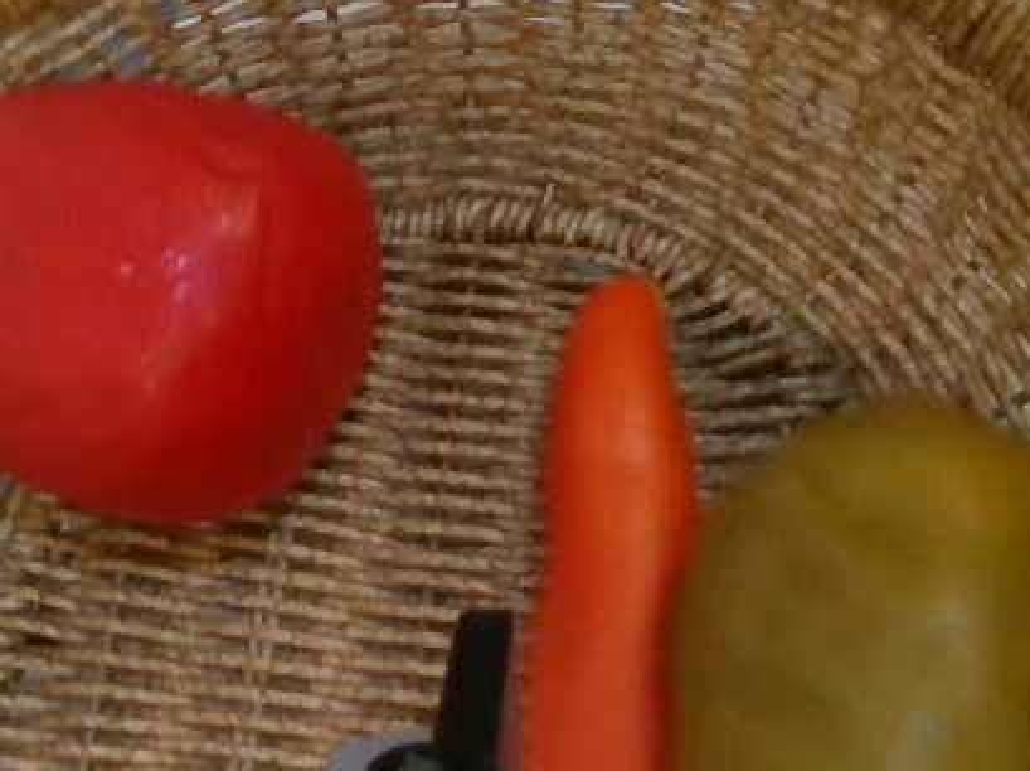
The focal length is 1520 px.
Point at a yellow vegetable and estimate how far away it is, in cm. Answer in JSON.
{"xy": [897, 633], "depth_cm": 19.2}
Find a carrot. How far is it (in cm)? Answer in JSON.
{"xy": [618, 462], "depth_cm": 25.7}
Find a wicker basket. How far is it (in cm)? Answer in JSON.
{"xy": [605, 23], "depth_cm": 28.2}
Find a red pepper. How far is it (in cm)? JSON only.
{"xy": [137, 288], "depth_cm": 23.0}
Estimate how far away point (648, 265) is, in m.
0.29
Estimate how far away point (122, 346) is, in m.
0.23
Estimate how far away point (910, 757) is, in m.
0.18
